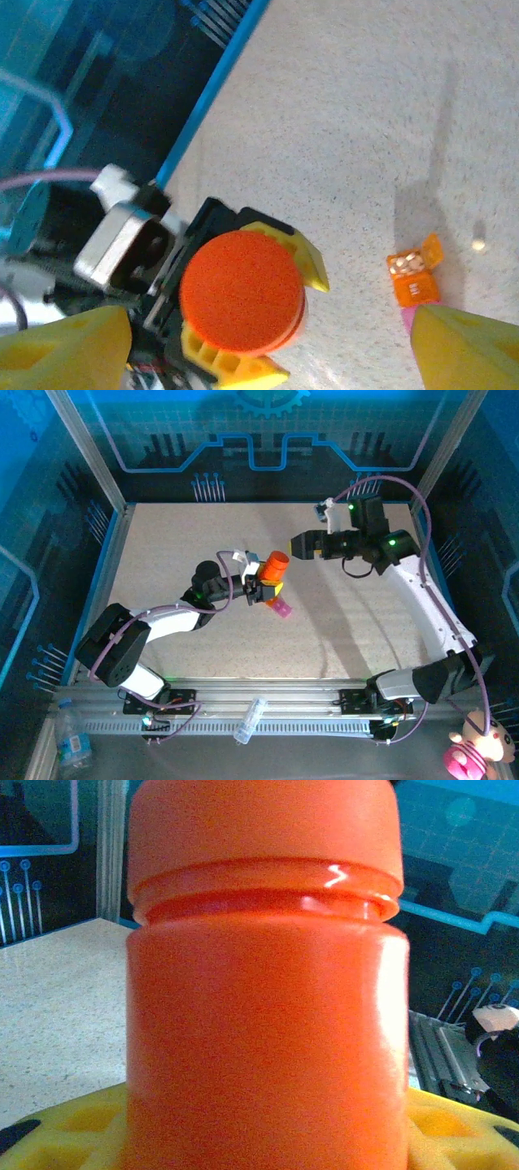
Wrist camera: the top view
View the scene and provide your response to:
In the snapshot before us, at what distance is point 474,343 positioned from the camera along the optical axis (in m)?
0.067

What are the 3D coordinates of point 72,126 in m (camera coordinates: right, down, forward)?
(-0.370, -0.136, 0.668)

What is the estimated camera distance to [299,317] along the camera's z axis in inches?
5.37

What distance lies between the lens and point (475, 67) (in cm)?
39.9

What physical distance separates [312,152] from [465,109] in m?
0.209

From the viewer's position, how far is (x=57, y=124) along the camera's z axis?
0.651 metres

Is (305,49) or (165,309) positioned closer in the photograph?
(165,309)

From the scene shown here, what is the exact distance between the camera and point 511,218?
327mm

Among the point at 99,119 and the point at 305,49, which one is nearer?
the point at 305,49

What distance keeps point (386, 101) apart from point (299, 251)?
34.4 centimetres

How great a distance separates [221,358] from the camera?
184mm

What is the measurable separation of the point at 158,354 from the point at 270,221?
44.5 cm

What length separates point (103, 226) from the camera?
0.171 m

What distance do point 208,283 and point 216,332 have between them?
19mm

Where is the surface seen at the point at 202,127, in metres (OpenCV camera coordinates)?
(-0.125, -0.148, 0.738)

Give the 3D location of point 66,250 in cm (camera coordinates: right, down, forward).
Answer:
(-13.5, 3.9, 23.5)

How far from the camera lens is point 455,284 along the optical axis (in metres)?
0.339

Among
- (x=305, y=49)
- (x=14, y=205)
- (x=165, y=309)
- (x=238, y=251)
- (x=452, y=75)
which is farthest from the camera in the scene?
(x=14, y=205)

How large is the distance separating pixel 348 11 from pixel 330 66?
0.107 m

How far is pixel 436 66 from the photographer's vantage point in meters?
0.430

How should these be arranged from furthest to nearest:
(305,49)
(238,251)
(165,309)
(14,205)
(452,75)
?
1. (14,205)
2. (305,49)
3. (452,75)
4. (165,309)
5. (238,251)

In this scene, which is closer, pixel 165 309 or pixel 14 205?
pixel 165 309

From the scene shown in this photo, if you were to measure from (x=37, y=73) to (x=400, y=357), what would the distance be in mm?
715
